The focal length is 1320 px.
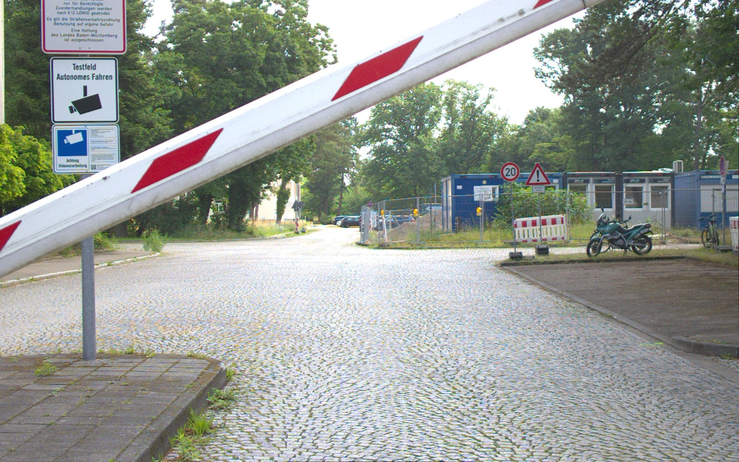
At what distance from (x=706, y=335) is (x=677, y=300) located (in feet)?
19.4

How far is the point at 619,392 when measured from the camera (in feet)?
39.4

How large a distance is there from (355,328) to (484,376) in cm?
499

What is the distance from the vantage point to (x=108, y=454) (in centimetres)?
759

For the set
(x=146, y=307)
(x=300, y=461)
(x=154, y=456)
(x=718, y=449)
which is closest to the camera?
(x=154, y=456)

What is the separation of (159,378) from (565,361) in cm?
531

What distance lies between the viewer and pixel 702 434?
991cm

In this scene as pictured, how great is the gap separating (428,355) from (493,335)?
9.96 feet

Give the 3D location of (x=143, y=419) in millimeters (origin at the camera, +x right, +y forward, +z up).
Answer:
(-1487, 8768, -1276)

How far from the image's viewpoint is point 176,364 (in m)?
11.8

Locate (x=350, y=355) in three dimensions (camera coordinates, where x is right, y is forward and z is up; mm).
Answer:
(-179, 14259, -1388)

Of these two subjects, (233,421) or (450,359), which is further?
(450,359)

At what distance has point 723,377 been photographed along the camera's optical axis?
1347cm

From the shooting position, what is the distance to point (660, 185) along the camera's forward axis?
57.6 m

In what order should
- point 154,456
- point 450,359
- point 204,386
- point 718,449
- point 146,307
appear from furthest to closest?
point 146,307, point 450,359, point 204,386, point 718,449, point 154,456

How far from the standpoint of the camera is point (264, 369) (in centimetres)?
1285

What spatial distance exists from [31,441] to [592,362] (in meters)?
7.85

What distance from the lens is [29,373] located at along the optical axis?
440 inches

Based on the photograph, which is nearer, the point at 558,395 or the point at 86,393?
the point at 86,393

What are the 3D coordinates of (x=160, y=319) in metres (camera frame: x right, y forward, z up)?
(-2.90, 18.47, -1.30)

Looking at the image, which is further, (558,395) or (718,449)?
(558,395)

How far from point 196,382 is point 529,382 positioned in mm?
3524

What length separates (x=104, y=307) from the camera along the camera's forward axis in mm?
21179
